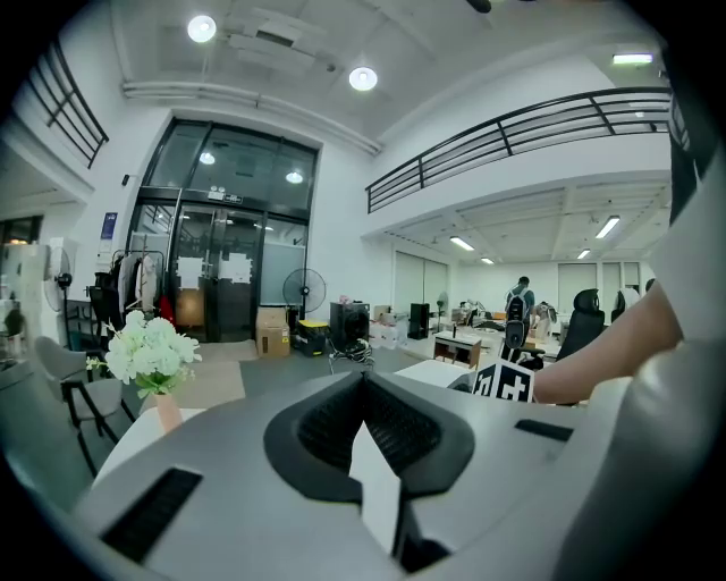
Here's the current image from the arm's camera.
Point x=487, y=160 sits 2.0 metres from the camera.
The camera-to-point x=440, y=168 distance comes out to 2.8 metres.
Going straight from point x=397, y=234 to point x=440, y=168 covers 2.3 metres.
